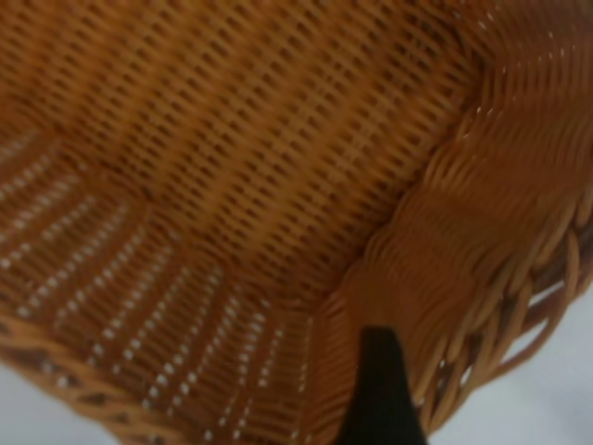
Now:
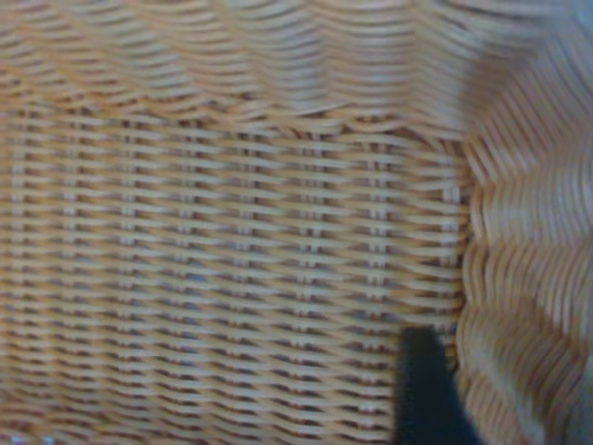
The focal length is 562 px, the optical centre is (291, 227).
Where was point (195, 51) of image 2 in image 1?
out of view
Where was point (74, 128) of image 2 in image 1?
out of view
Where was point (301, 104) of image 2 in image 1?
out of view
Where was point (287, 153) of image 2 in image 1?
out of view
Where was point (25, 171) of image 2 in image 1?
out of view
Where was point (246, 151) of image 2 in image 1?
out of view
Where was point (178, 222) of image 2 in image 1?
out of view
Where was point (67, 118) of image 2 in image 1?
out of view
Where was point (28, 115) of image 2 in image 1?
out of view
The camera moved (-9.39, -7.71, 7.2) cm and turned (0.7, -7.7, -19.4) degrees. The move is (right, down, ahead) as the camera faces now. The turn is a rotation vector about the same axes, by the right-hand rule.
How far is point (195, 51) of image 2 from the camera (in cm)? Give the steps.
Same point in image 1: out of view, so can't triangulate
Depth by eye ≈ 16.4 cm
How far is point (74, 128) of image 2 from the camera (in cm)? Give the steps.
Same point in image 1: out of view, so can't triangulate
Depth by eye ≈ 22.3 cm
